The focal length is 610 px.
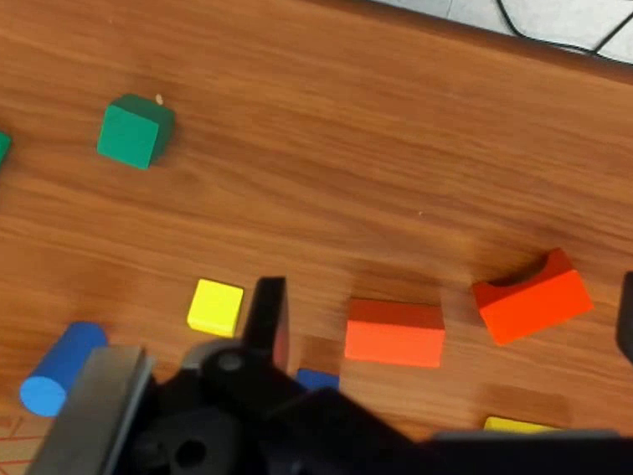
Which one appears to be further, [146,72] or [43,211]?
[43,211]

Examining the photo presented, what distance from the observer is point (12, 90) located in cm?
37.7

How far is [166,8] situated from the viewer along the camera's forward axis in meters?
0.346

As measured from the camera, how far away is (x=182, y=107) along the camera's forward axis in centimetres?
36.9

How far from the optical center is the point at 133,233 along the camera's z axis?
39.7cm

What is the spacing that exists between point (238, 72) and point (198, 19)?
3.5 cm

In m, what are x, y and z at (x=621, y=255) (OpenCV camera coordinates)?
(0.189, 0.011, 0.370)

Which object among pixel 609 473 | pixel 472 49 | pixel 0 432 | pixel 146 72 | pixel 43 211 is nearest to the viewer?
pixel 609 473

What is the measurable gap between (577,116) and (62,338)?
0.350m

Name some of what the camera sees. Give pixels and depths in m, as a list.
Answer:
- orange arch (537, 308): 0.359 m
- orange block (395, 333): 0.373 m

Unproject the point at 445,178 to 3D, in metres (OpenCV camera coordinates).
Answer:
(0.077, -0.035, 0.363)

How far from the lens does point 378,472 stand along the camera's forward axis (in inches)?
3.19

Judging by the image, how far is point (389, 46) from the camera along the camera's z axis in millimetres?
340

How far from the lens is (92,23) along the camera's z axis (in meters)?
0.355

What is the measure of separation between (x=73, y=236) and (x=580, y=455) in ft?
1.213

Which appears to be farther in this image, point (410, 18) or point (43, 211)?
point (43, 211)

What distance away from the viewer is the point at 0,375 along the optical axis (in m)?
0.460

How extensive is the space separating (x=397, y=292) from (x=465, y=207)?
0.235 feet
